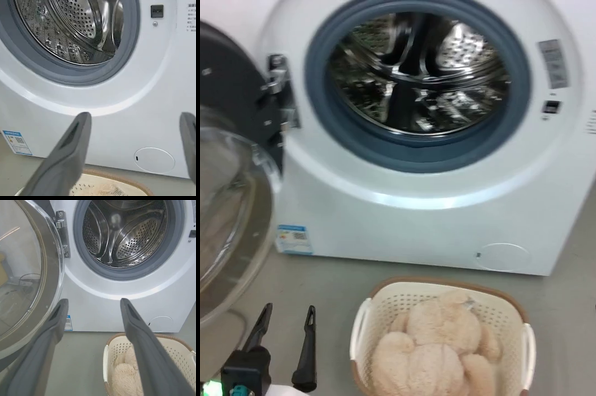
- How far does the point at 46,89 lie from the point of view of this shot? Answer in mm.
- I'd estimate 605 mm.
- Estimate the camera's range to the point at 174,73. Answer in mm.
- 426 mm, roughly.
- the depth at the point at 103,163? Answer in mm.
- Its depth is about 684 mm.
